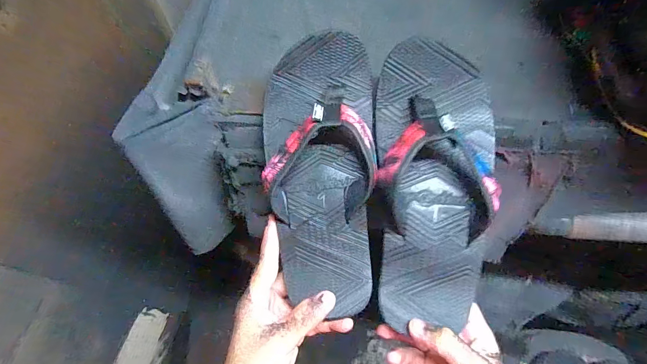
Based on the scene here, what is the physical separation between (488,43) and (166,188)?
42.7cm

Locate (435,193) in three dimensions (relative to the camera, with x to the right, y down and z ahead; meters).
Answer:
(0.102, 0.011, 0.328)

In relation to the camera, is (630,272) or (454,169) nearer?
(454,169)

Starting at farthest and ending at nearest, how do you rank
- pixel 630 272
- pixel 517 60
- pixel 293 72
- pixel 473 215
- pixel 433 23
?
pixel 630 272 > pixel 433 23 > pixel 517 60 > pixel 293 72 > pixel 473 215

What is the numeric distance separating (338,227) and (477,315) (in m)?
0.155

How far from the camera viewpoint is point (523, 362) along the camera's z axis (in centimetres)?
71.4

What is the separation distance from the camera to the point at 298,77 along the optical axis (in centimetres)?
35.9

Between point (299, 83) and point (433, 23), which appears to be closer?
point (299, 83)

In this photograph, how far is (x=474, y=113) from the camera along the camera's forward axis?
0.342m

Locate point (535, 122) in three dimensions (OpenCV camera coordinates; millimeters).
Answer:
(219, -61, 372)

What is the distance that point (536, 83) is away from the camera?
0.381 meters

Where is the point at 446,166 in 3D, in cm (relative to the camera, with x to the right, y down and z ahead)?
(11.3, -1.4, 33.0)

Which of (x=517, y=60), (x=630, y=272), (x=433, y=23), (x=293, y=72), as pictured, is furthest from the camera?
(x=630, y=272)

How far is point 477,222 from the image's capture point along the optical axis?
32.0 cm

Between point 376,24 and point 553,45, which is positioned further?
point 376,24

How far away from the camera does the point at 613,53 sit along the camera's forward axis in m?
0.318

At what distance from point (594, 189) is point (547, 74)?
0.148 meters

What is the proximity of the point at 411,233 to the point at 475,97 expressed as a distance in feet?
0.466

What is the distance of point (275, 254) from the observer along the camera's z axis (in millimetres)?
344

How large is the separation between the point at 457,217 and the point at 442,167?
4.7 centimetres

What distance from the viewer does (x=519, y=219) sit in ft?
1.466

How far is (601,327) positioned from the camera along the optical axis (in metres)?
0.883

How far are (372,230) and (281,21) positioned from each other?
291 mm
